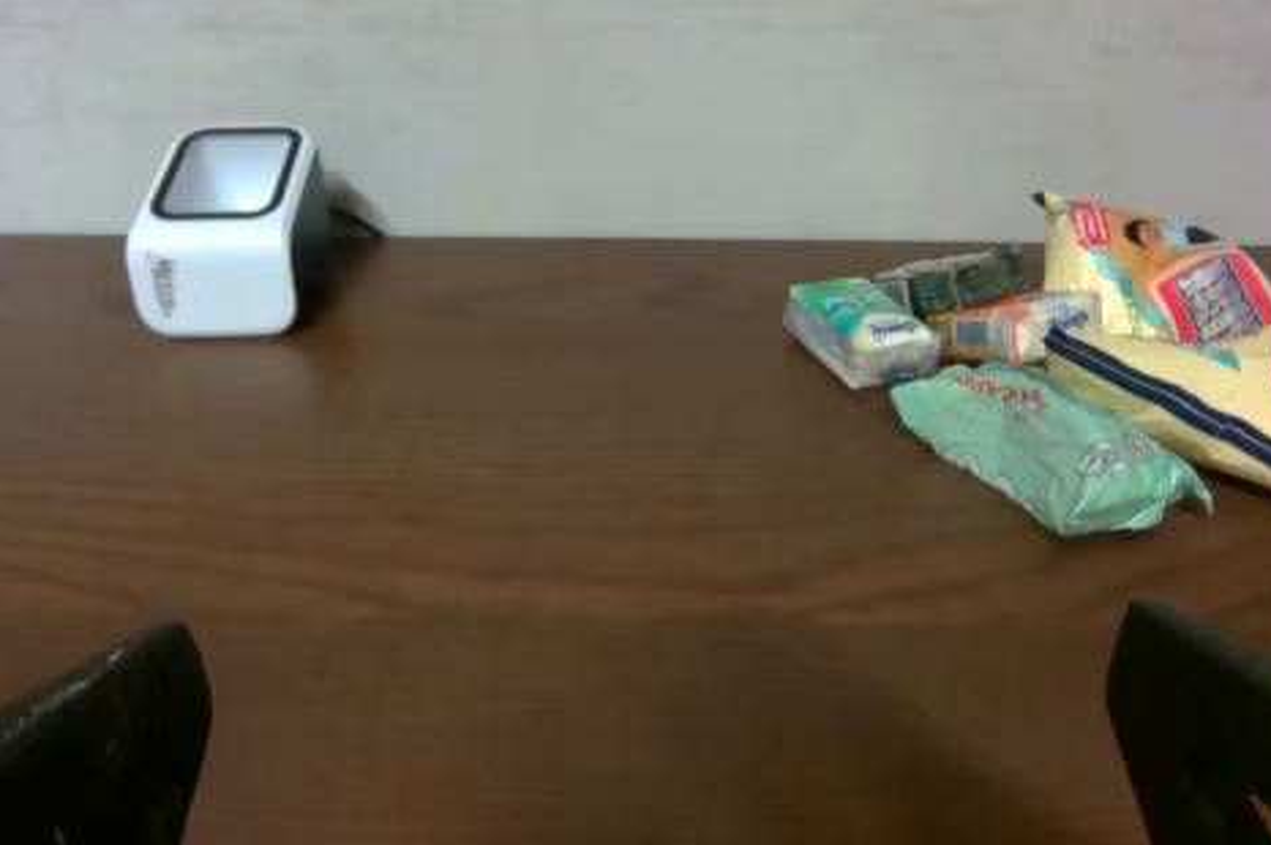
Question: If the yellow snack bag seen at (1217, 396) had to go to where the green packet seen at (1043, 445) is, what would the move be in the camera's left/right, up/down and forward/back directions?
Options: right by 6.9 cm, down by 2.0 cm and forward by 0.3 cm | left by 6.9 cm, down by 2.0 cm and forward by 0.3 cm
Answer: left by 6.9 cm, down by 2.0 cm and forward by 0.3 cm

Question: Does the green packet span more than 6 cm in width?
Options: Yes | No
Answer: No

